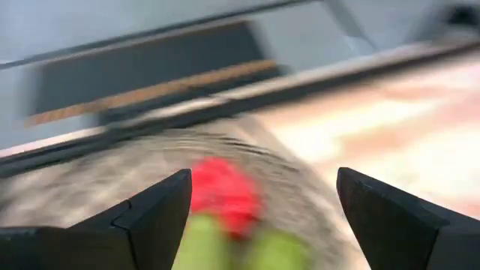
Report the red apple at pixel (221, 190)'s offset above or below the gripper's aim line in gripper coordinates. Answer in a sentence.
In the end effector's frame, the vertical correction needed to align with the red apple at pixel (221, 190) is 68 millimetres down.
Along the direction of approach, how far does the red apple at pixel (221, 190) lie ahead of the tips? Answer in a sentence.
Along where the gripper points, the separation between its tips and the red apple at pixel (221, 190) is 98 millimetres.
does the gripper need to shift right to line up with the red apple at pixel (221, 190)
no
